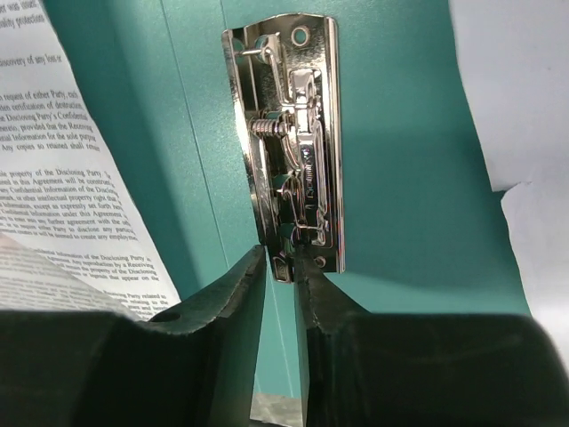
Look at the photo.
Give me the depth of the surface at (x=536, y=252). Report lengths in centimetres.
about 12.1 cm
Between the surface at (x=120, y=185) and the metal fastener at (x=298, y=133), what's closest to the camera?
the metal fastener at (x=298, y=133)
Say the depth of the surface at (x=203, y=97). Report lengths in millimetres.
about 125 mm
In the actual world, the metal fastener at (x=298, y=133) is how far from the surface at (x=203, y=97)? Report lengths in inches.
about 1.5 in
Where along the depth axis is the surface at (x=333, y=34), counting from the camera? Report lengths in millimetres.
about 102 mm
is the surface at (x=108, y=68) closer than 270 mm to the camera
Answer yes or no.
yes
